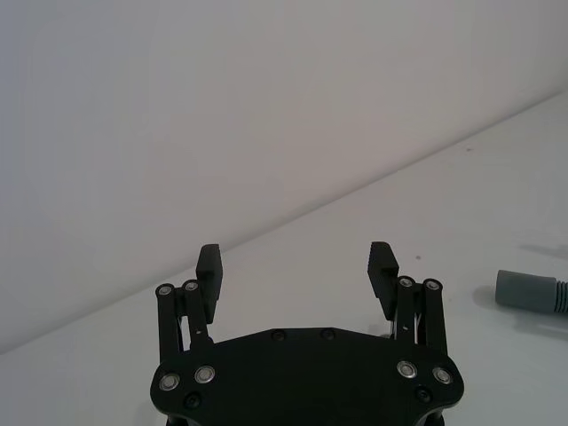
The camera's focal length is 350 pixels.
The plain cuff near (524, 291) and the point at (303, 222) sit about 223 millimeters from each other.
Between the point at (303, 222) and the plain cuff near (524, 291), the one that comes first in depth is the plain cuff near (524, 291).
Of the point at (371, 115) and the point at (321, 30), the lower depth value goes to the point at (321, 30).
